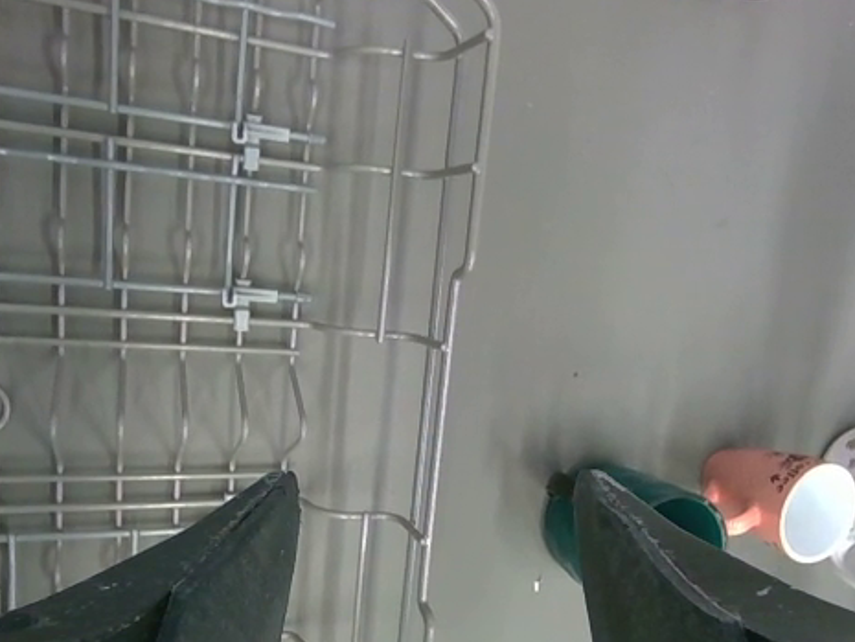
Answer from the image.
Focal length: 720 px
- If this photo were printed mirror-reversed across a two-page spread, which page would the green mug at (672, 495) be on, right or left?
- left
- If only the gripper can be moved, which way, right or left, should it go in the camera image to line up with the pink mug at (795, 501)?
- right
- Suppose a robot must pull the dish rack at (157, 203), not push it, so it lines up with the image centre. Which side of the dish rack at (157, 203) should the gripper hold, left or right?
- right
